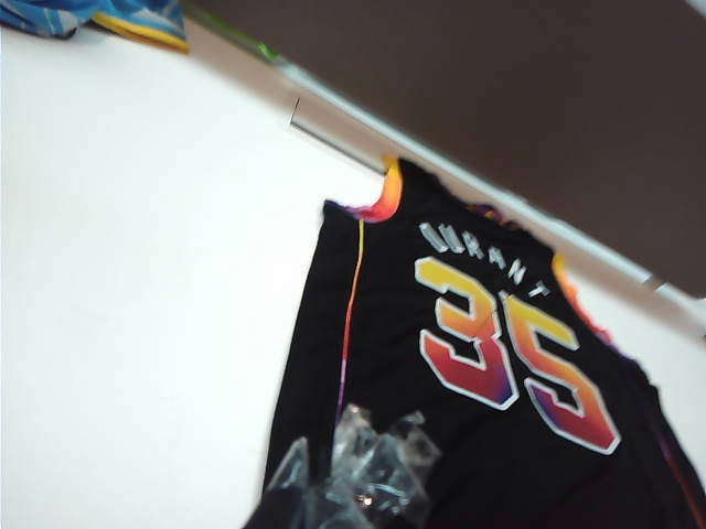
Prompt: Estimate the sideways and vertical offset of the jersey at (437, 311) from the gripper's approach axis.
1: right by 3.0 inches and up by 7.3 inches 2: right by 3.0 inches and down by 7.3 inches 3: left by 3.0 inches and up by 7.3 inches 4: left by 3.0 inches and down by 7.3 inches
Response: 2: right by 3.0 inches and down by 7.3 inches

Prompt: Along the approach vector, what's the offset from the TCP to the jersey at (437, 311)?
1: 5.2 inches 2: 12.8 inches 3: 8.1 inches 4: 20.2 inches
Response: 2: 12.8 inches

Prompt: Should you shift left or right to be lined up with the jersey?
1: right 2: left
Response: 1: right

